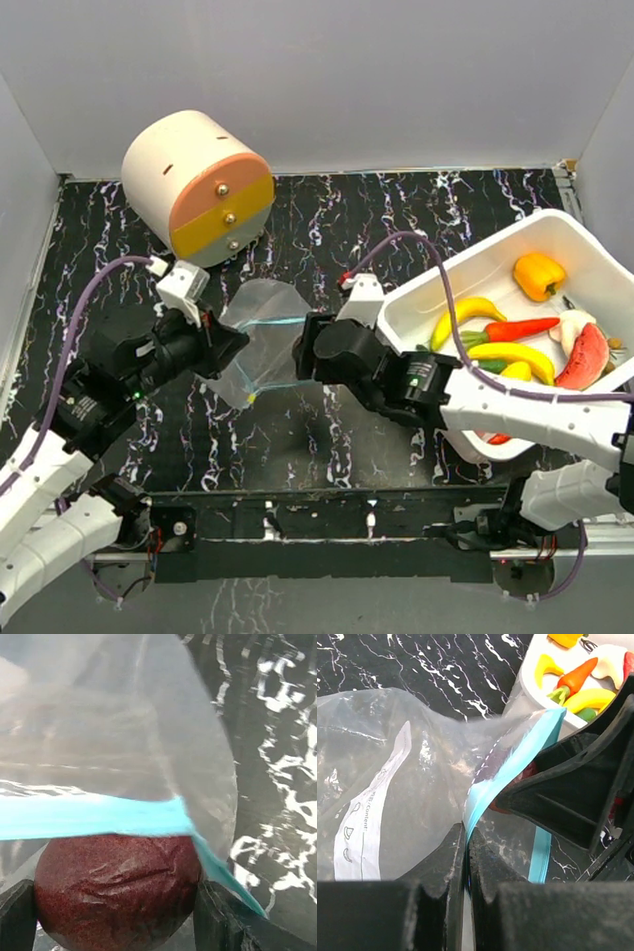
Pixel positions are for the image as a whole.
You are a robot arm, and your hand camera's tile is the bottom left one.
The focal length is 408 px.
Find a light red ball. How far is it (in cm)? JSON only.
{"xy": [117, 890], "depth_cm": 12.4}
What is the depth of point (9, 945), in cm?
11.4
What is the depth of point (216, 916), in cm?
11.6
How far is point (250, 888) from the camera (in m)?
0.28
